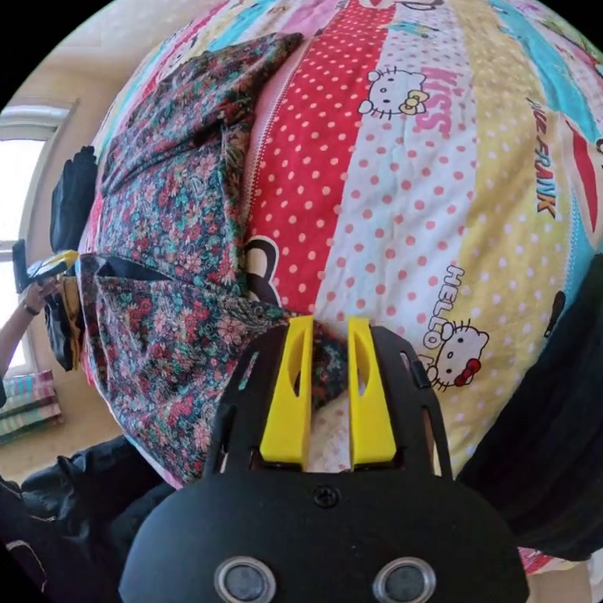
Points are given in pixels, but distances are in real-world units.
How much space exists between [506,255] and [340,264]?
142mm

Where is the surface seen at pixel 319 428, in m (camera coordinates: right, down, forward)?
(0.015, 0.127, 0.196)

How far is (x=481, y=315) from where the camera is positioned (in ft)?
0.436

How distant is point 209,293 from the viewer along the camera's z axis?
229 millimetres

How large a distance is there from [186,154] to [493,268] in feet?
1.274

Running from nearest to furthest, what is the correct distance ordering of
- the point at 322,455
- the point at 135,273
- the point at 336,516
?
the point at 336,516 → the point at 322,455 → the point at 135,273

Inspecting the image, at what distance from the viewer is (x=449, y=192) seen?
13.8cm

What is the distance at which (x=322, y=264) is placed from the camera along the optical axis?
0.633 feet

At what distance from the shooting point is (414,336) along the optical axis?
158mm

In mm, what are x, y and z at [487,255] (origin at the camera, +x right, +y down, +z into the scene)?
(142, -41, 130)

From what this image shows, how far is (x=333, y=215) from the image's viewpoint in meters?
0.186

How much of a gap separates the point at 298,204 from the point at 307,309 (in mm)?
99

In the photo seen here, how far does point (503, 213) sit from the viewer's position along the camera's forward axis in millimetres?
121

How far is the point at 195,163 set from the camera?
0.250 m

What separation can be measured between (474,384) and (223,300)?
0.819ft

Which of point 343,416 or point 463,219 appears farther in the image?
point 343,416

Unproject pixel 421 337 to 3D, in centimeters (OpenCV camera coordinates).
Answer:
(9.4, 2.7, 15.4)

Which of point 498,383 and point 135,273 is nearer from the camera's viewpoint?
point 498,383

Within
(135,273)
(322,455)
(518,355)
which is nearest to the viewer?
(518,355)

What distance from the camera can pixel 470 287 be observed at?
0.136 meters

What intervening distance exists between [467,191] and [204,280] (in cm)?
27.1

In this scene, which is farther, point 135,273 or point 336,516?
point 135,273

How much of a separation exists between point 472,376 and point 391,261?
4.71 inches
